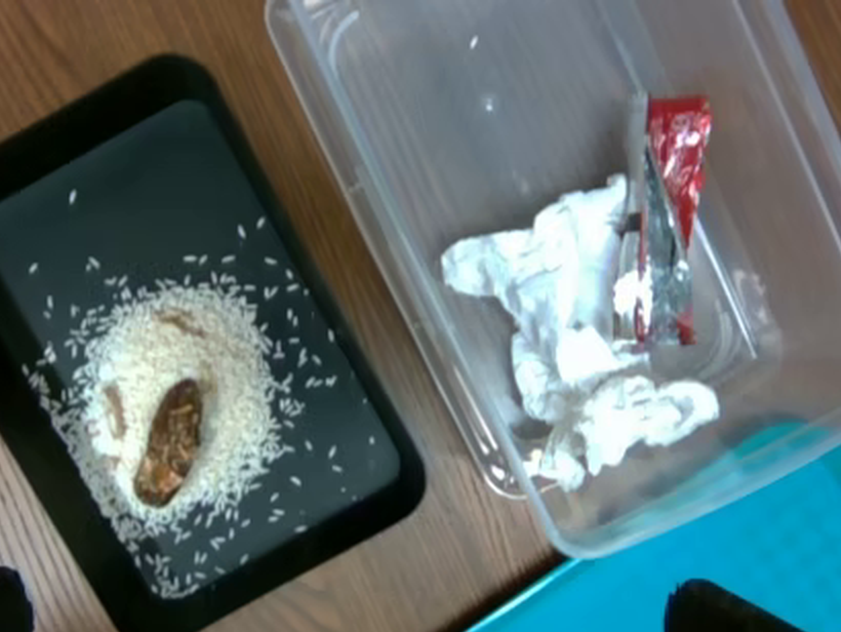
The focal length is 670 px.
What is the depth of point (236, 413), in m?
0.380
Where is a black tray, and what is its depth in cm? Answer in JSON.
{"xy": [140, 146], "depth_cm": 36.8}
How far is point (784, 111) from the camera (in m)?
0.297
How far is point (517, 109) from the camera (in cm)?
37.6
